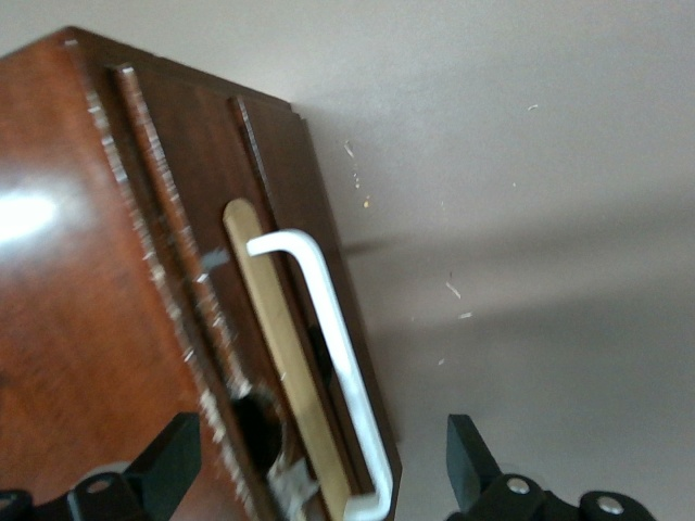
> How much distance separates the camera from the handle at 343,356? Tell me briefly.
About 20.4 cm from the camera.
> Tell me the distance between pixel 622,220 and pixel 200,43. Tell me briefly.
That's roughly 35.8 cm.
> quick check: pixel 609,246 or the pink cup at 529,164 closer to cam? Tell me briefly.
There isn't a pink cup in this view.
